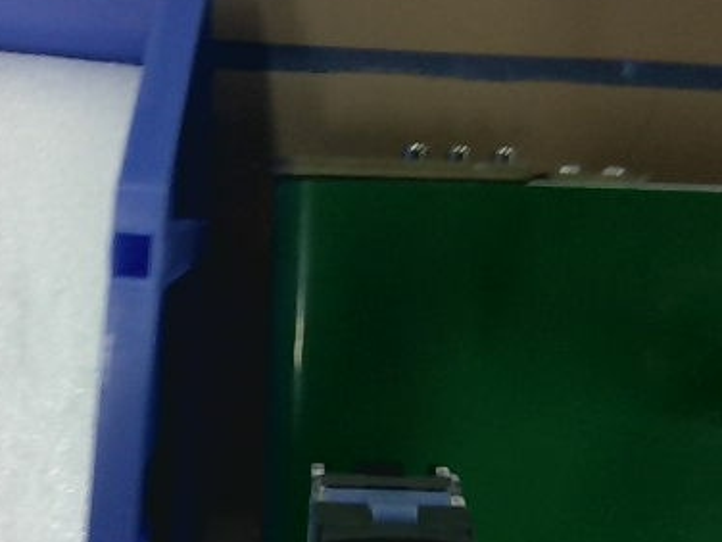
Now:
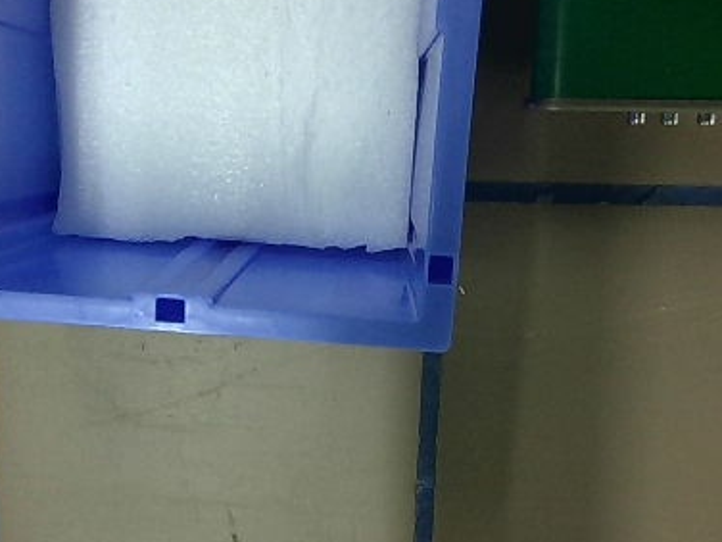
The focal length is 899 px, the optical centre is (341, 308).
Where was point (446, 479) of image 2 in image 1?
out of view
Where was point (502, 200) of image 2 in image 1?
out of view
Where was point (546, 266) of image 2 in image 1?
out of view
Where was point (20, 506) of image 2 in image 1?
out of view
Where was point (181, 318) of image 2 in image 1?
out of view
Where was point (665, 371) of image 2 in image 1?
out of view
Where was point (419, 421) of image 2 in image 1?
out of view
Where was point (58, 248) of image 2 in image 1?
out of view
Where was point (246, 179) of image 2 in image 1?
out of view
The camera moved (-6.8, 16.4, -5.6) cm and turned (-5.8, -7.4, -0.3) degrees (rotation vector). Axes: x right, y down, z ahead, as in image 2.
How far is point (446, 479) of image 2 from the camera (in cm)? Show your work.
In image 1: out of view, so can't triangulate
Estimated depth ≈ 49.6 cm
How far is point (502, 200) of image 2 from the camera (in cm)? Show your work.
In image 1: out of view, so can't triangulate
Estimated depth ≈ 45.3 cm
